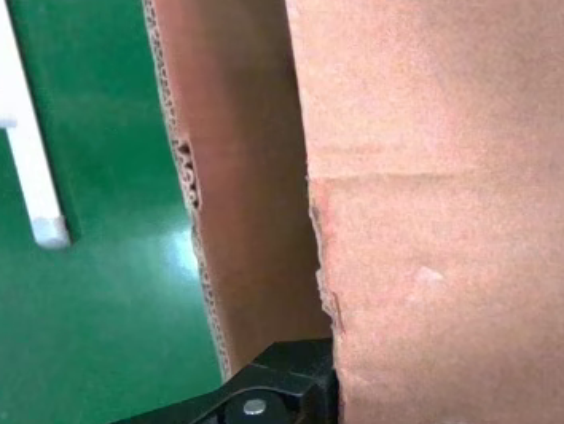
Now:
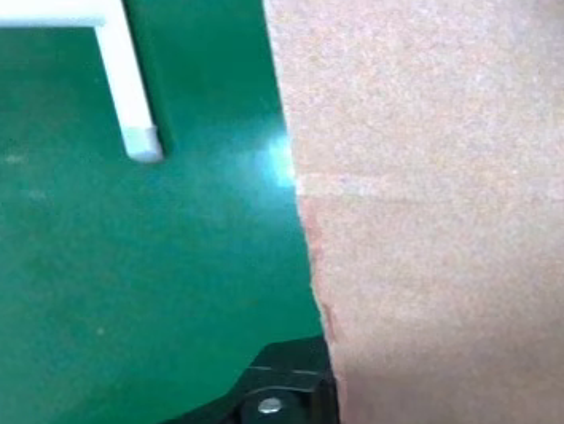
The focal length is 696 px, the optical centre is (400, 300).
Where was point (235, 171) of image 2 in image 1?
[139, 255]
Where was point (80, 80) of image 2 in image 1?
out of view
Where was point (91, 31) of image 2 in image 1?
[2, 131]
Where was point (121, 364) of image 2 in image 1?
out of view
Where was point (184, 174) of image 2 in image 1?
[90, 258]
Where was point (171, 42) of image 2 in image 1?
[77, 141]
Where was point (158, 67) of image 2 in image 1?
[65, 164]
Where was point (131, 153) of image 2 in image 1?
[39, 241]
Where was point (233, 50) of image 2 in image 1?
[135, 147]
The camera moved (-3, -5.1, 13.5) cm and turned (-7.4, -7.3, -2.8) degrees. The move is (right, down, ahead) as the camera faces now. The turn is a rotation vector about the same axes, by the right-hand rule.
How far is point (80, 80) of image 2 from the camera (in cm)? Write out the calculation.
In image 1: out of view, so can't triangulate
Depth by eye ≈ 116.1 cm
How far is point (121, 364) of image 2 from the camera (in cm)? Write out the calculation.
In image 1: out of view, so can't triangulate
Depth by eye ≈ 144.1 cm
